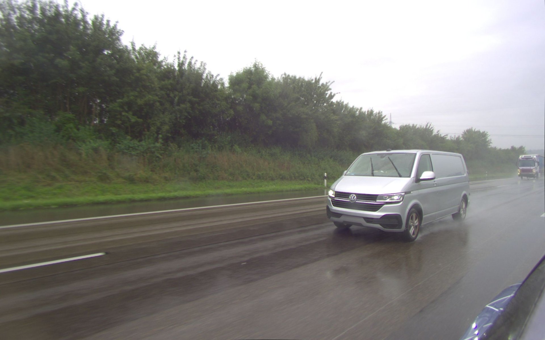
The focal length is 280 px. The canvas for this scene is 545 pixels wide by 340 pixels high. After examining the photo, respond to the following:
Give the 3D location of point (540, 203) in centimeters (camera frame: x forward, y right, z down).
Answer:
(1151, 1111, 144)

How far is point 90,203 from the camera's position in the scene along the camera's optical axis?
37.0ft

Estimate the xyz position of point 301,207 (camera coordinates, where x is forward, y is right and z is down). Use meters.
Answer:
(10.00, 1.15, 1.41)

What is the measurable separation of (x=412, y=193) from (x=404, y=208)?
373mm

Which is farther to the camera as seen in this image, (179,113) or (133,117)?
(179,113)

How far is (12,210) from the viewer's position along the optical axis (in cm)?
977

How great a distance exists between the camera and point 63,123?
16.6 meters

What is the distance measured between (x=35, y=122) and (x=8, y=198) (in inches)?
200

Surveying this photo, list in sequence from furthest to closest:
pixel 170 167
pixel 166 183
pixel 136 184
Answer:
1. pixel 170 167
2. pixel 166 183
3. pixel 136 184

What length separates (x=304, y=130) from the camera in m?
27.1

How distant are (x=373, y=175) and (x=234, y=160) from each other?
15.2 metres

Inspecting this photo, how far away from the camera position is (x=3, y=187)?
11.8m

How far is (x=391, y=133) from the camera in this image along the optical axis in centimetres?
4188

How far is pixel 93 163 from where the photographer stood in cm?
1501

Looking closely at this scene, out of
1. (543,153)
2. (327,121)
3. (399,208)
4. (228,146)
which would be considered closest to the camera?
(399,208)

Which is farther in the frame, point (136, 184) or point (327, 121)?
point (327, 121)

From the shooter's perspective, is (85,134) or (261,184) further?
(261,184)

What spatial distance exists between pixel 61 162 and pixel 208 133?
11.5 meters

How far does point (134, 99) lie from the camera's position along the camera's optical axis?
1776 centimetres

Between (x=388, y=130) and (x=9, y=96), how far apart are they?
130 ft

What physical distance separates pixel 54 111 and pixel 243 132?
45.9ft

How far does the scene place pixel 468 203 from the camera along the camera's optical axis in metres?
8.10

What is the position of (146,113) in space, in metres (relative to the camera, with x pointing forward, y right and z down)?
(19.14, -8.28, -3.49)
